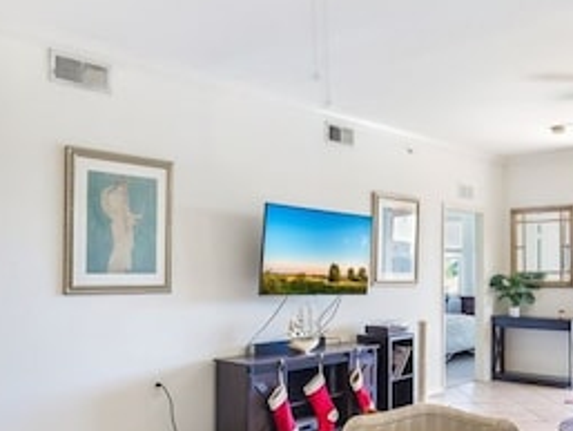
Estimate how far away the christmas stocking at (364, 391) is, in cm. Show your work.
Opposite edges: (353, 368), (369, 414)
Real size ≈ 40.6 cm
Size in the image = √((369 - 353)² + (414 - 368)²) = 49 px
Focal length ≈ 600 px
Depth = focal length × real size / size in the image = 600 × 40.6 / 49 = 497.1 cm
